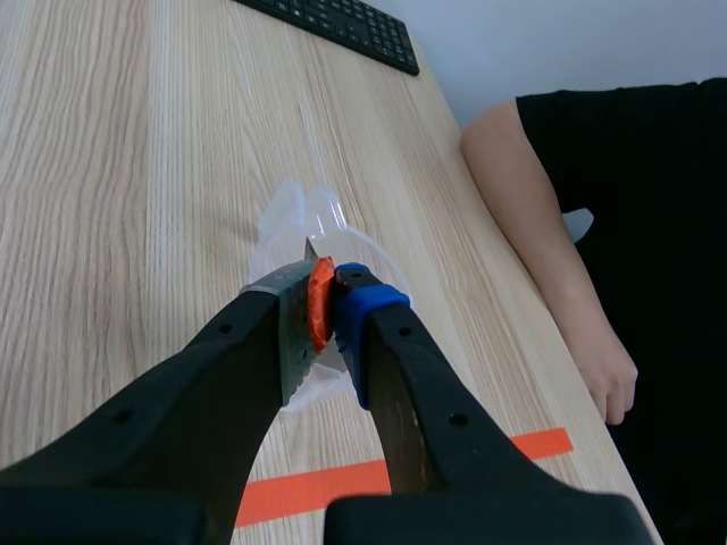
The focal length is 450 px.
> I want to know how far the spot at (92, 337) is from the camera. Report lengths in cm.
Somewhere near 23.8 cm.
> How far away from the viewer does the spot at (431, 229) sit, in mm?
That's 448 mm.
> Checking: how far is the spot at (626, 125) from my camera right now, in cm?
It's roughly 47.5 cm from the lens.
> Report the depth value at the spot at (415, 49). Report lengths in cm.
Looks like 68.7 cm.
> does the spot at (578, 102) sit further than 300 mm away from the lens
Yes
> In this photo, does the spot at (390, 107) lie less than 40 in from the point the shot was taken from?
Yes
